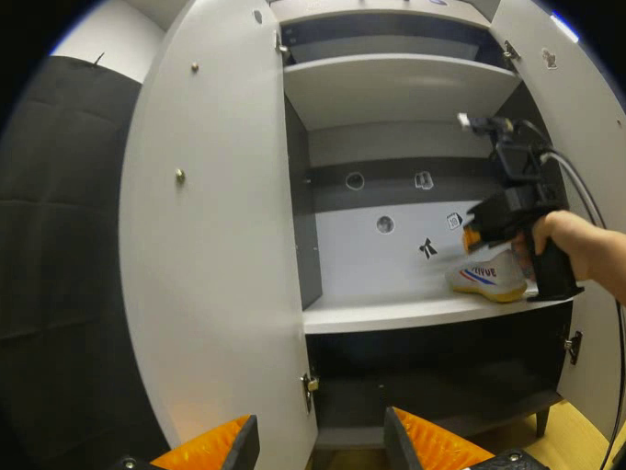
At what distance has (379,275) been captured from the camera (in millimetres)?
601

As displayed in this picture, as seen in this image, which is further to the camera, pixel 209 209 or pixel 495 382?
pixel 495 382

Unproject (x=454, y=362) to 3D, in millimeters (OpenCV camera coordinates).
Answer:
(303, 297, 511)

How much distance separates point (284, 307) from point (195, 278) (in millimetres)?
167

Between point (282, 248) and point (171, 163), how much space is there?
7.97 inches

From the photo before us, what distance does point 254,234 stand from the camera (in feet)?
0.865

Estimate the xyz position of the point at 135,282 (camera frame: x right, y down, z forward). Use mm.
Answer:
(-82, 22, 116)

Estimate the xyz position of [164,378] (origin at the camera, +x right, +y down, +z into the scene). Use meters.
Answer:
(-0.076, 0.078, 0.115)

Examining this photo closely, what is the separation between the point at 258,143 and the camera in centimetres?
29.7

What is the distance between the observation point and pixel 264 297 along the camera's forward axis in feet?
0.869

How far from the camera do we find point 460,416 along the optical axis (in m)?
0.315

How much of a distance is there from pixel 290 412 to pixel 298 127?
539 millimetres

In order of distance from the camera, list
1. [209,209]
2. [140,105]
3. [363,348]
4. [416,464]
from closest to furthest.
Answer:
[416,464], [140,105], [209,209], [363,348]

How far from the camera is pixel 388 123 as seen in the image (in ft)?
2.014

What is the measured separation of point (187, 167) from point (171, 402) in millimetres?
154

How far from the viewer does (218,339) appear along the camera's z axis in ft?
0.575

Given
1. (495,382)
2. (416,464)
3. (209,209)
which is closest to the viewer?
(416,464)

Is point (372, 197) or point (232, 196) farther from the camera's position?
point (372, 197)

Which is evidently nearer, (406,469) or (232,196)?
(406,469)

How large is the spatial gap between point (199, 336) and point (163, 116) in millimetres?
151

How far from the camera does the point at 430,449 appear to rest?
0.082 metres

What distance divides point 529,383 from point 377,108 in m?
0.665

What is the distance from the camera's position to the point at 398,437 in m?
0.097
